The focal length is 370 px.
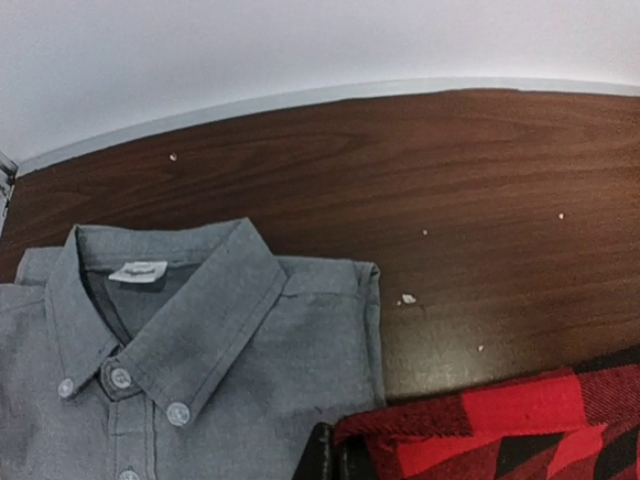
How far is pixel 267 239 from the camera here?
0.245 metres

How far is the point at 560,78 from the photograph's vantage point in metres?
0.303

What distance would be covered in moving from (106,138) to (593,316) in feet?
1.426

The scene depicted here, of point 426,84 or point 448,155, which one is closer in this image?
point 448,155

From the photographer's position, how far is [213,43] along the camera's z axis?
0.854 ft

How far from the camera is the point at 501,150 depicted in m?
0.265

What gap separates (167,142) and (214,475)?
0.256 meters

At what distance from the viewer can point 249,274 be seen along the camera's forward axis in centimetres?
20.0

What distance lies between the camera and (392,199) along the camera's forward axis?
252 millimetres

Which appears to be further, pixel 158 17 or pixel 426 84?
pixel 426 84

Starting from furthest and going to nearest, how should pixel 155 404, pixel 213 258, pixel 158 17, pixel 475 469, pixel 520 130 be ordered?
pixel 520 130
pixel 158 17
pixel 213 258
pixel 155 404
pixel 475 469

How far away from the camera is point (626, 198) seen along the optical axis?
23.9cm

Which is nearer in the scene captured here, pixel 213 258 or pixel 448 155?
pixel 213 258

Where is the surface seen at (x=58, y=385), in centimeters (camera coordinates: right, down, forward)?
(-15.3, 8.4, 16.8)

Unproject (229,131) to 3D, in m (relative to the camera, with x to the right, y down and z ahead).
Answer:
(-0.075, -0.089, 0.291)

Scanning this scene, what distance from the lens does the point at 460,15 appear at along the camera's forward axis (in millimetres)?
252

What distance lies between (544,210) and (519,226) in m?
0.028

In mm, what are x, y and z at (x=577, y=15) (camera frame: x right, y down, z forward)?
(232, -207, 238)

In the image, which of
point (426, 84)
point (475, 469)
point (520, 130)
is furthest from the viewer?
point (426, 84)

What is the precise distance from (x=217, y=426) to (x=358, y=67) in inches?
11.38

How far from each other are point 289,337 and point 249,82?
22.3cm

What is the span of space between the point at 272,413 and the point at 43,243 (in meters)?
0.249

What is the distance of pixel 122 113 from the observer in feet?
0.997
